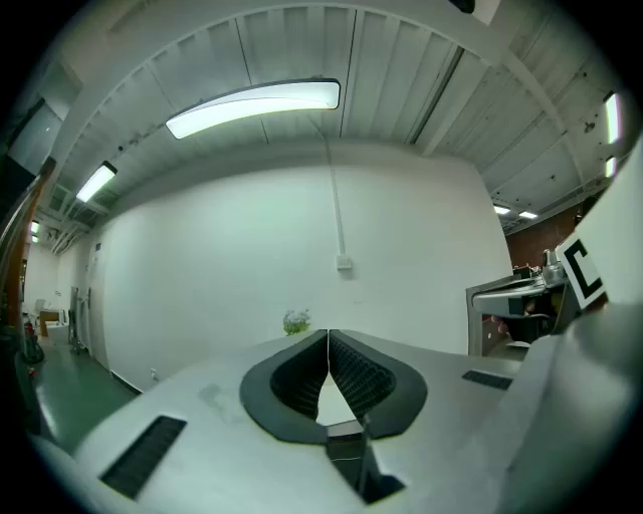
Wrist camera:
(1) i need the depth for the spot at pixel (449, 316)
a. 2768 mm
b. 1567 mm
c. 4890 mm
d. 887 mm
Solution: d. 887 mm
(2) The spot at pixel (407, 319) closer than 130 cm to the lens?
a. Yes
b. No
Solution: a. Yes
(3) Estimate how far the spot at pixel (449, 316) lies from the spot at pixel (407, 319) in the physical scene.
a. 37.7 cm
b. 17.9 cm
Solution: a. 37.7 cm
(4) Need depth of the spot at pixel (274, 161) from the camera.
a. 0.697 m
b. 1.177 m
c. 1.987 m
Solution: b. 1.177 m
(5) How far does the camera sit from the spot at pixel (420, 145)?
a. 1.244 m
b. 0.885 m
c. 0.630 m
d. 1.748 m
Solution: a. 1.244 m
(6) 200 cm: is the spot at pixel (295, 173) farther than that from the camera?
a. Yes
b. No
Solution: b. No
